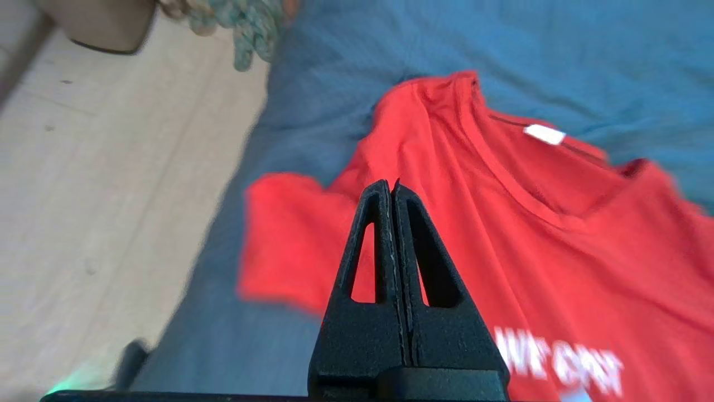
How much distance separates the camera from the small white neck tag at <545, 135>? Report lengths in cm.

32.0 centimetres

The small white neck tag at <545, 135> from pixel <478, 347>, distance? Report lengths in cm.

29.9 centimetres

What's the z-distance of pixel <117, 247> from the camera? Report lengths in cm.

83.7 centimetres

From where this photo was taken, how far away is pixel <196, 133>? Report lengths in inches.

37.2 inches

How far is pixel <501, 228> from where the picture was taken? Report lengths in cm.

29.7 centimetres

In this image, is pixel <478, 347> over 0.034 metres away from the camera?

Yes

